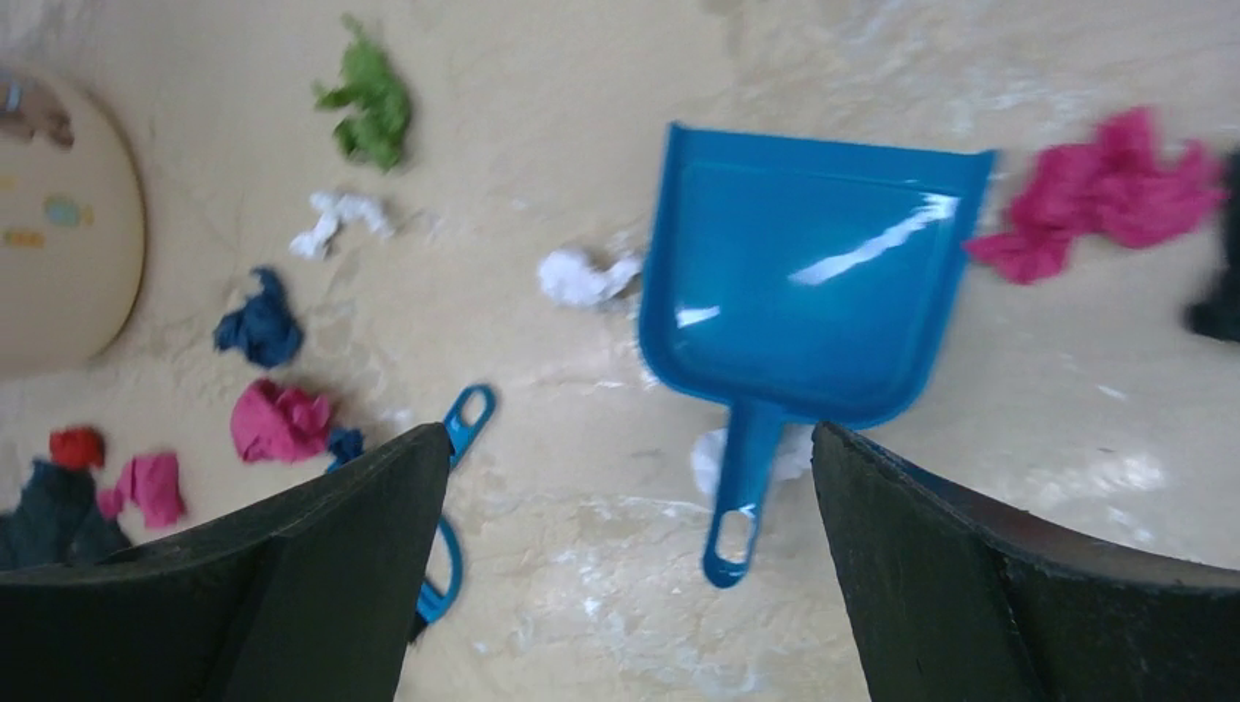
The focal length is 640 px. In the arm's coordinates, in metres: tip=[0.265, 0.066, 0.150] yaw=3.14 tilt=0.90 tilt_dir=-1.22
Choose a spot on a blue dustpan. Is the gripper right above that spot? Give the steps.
Blue dustpan: pixel (807, 256)
Spot straight below the gripper: (744, 427)
Error right in the picture ≈ 0.024 m
Error up in the picture ≈ 0.069 m
Picture right, in the arm's axes = (cos(yaw), sin(yaw)) = (cos(3.14), sin(3.14)) = (-1.000, 0.002)
Picture up, in the arm's axes = (-sin(yaw), cos(yaw)) = (-0.002, -1.000)
Move = error right · picture right + error up · picture up = 0.024 · (-1.000, 0.002) + 0.069 · (-0.002, -1.000) = (-0.024, -0.069) m
Goal = tip + move = (0.265, 0.066) + (-0.024, -0.069) = (0.241, -0.003) m
Distance to move = √((-0.024)² + (-0.069)²) = 0.073 m
Lined up (within 0.02 m)? 0.073 ≥ 0.02, so no
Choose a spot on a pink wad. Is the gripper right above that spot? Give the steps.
Pink wad: pixel (281, 416)
Spot straight below the gripper: (744, 427)
Error right in the picture ≈ -0.247 m
Error up in the picture ≈ 0.000 m
Picture right, in the arm's axes = (cos(yaw), sin(yaw)) = (cos(3.14), sin(3.14)) = (-1.000, 0.002)
Picture up, in the arm's axes = (-sin(yaw), cos(yaw)) = (-0.002, -1.000)
Move = error right · picture right + error up · picture up = -0.247 · (-1.000, 0.002) + 0.000 · (-0.002, -1.000) = (0.247, 0.000) m
Goal = tip + move = (0.265, 0.066) + (0.247, 0.000) = (0.512, 0.066) m
Distance to move = √(0.247² + 0.000²) = 0.247 m
Lined up (within 0.02 m)? 0.247 ≥ 0.02, so no
